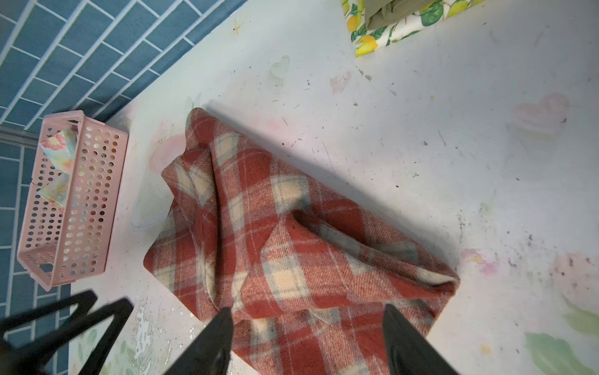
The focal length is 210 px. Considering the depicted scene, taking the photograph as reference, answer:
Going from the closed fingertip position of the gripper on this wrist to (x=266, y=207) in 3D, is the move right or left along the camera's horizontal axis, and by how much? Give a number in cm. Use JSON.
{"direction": "left", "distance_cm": 4.2}

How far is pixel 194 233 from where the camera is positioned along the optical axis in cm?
31.6

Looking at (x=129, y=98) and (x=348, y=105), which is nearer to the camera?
(x=348, y=105)

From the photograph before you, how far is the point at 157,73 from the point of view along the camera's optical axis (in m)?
0.496

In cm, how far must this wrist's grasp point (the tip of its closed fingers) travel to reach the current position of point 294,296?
11.8

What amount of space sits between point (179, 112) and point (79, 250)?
34.4 centimetres

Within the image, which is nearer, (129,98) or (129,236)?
(129,236)

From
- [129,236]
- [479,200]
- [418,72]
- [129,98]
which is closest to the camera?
[479,200]

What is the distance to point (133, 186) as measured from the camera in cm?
46.4

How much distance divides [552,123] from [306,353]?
31.4 centimetres

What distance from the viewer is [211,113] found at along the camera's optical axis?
14.82 inches

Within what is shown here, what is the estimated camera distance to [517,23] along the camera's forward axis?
0.198 meters

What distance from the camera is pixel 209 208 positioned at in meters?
0.295

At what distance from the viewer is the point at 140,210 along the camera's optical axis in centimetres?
44.4

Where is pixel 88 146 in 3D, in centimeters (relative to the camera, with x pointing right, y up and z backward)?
(-44.3, 9.5, -43.3)

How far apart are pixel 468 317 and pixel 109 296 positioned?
0.649m

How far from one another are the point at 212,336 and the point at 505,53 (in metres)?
0.307

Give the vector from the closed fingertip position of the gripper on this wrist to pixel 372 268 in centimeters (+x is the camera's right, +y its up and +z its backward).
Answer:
(5.7, -0.5, -7.9)

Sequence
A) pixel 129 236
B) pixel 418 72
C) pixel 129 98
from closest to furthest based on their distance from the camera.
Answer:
pixel 418 72 < pixel 129 236 < pixel 129 98

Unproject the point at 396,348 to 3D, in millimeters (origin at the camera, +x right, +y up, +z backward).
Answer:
(34, -53, -78)

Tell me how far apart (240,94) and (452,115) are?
300 millimetres

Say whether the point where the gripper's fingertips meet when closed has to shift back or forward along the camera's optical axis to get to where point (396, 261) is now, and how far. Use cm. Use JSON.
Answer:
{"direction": "forward", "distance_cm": 8.4}

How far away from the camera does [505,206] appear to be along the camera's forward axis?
188 mm

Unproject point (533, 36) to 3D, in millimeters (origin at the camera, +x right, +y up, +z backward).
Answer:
(207, 136, -192)

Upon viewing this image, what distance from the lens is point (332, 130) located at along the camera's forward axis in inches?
10.58

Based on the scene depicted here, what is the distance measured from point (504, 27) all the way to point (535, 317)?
24.5 centimetres

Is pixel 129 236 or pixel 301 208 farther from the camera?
pixel 129 236
